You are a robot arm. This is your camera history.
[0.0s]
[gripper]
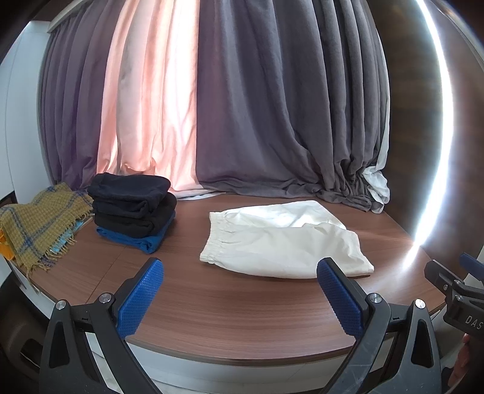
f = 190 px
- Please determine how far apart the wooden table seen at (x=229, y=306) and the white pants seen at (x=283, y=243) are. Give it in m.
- The Euclidean distance from the wooden table seen at (x=229, y=306) to the white pants seen at (x=283, y=243) measures 0.218 metres.
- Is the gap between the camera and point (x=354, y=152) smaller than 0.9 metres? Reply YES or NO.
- YES.
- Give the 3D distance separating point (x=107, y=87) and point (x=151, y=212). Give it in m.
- The Euclidean distance from point (x=107, y=87) to point (x=151, y=212) measures 0.592 metres.
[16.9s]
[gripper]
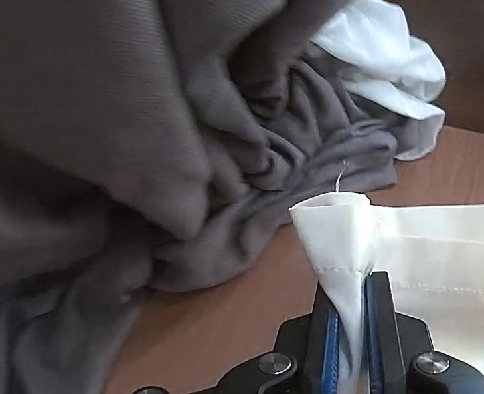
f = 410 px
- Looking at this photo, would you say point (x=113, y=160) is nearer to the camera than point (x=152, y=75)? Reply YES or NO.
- NO.
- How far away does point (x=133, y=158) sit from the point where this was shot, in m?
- The distance from the camera to point (x=133, y=158) is 0.187 metres.
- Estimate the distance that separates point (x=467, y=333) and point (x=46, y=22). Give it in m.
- Point (x=467, y=333) and point (x=46, y=22) are 0.178 metres apart.
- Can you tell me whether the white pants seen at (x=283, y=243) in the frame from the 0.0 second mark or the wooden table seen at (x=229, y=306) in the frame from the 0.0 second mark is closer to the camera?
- Depth-wise, of the white pants seen at (x=283, y=243) in the frame from the 0.0 second mark and the wooden table seen at (x=229, y=306) in the frame from the 0.0 second mark, the nearer is the wooden table.
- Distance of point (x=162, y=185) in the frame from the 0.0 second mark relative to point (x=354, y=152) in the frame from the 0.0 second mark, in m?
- The distance of point (x=354, y=152) in the frame from the 0.0 second mark from point (x=162, y=185) in the frame from the 0.0 second mark is about 0.654 metres.
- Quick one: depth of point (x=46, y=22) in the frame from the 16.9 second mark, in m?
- Point (x=46, y=22) in the frame from the 16.9 second mark lies at roughly 0.123 metres from the camera.
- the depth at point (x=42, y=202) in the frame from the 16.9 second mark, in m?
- Point (x=42, y=202) in the frame from the 16.9 second mark has a depth from the camera of 0.200 metres.
